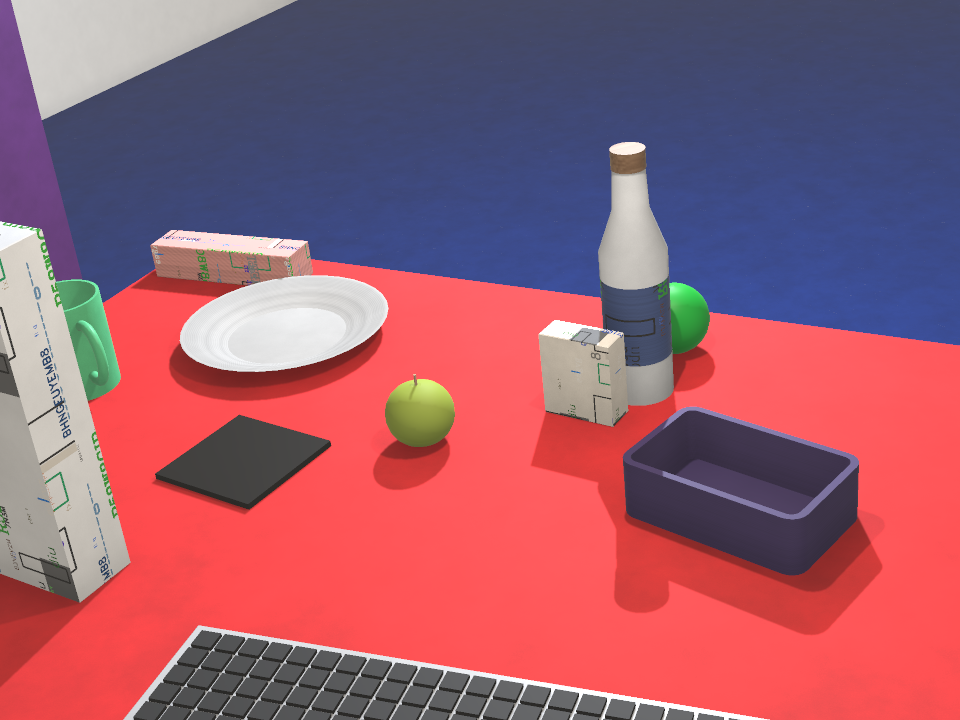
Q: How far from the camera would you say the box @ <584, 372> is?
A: 4.1 feet
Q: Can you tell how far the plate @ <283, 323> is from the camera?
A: 4.9 feet
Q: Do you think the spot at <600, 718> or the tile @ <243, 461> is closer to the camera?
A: the spot at <600, 718>
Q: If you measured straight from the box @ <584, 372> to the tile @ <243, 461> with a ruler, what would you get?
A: 1.0 feet
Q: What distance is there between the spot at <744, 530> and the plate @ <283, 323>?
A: 2.0 feet
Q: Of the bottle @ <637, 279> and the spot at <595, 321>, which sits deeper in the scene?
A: the spot at <595, 321>
